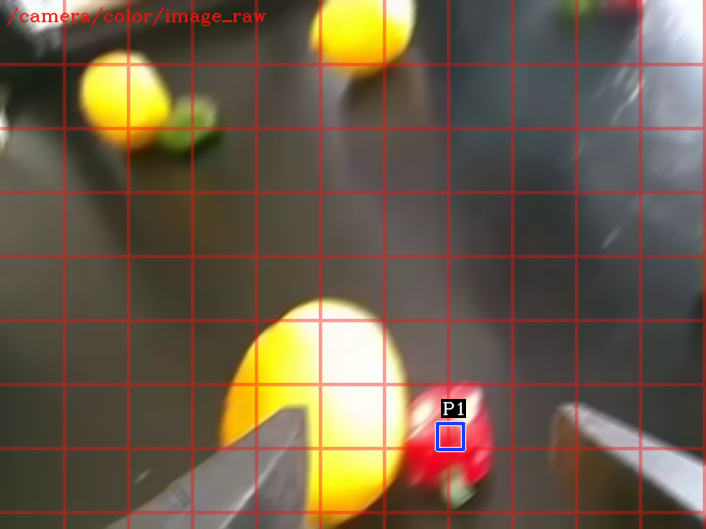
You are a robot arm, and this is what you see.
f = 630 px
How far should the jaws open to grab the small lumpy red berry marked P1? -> 1.1 inches
